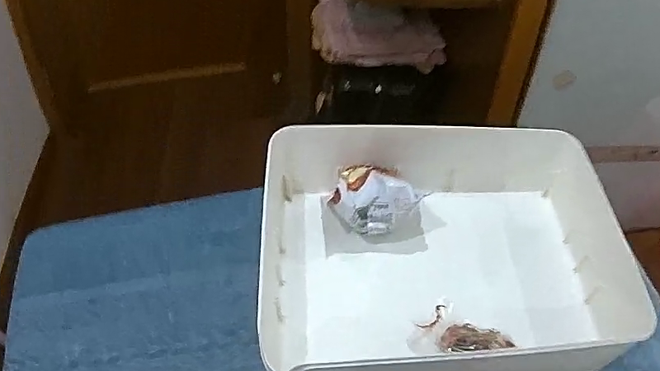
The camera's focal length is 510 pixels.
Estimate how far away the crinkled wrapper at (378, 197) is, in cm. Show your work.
Physical span ~ 6.4 cm
Endpoints: (362, 235), (390, 172)
Span in pixels = sqrt((390 - 362)**2 + (235 - 172)**2) = 69 px
Distance from the camera = focal length * physical span / span in pixels = 510 * 6.4 / 69 = 47.3 cm
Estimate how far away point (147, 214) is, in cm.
49.1
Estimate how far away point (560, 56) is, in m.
0.884
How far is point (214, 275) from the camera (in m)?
0.459
